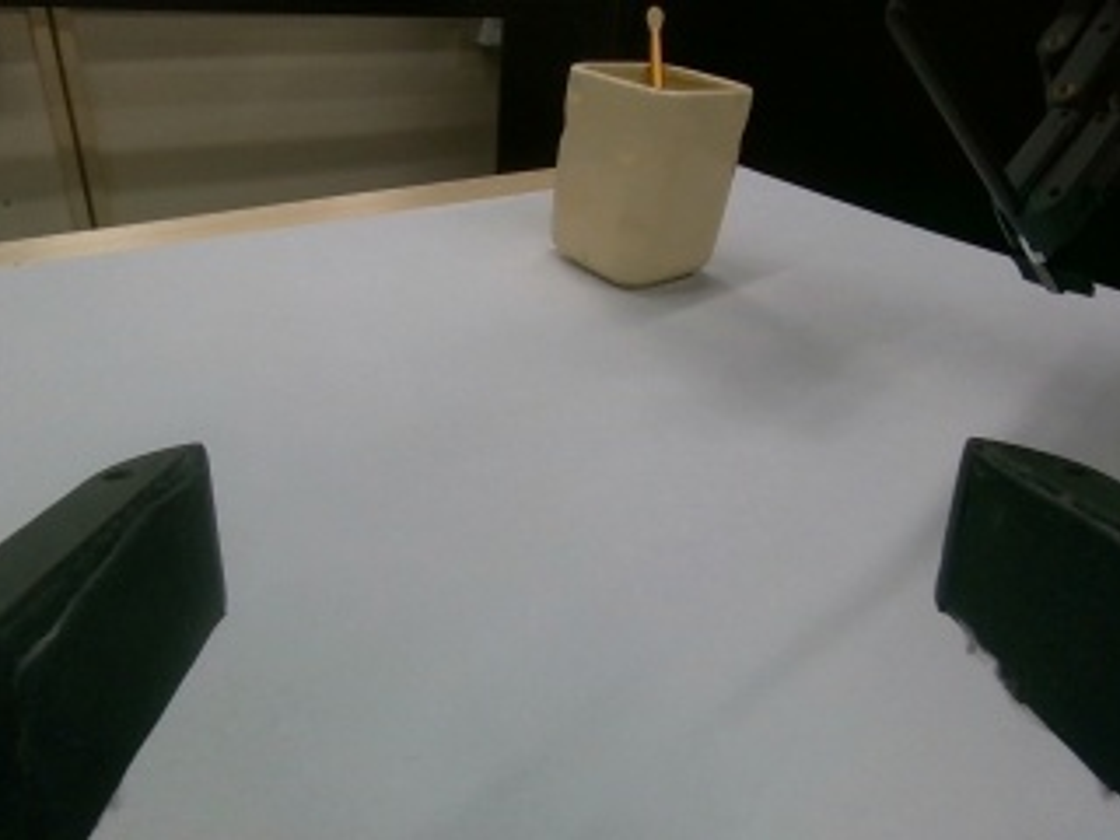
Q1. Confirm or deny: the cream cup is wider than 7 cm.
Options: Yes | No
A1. Yes

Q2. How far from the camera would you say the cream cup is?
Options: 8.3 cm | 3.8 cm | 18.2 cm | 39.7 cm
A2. 39.7 cm

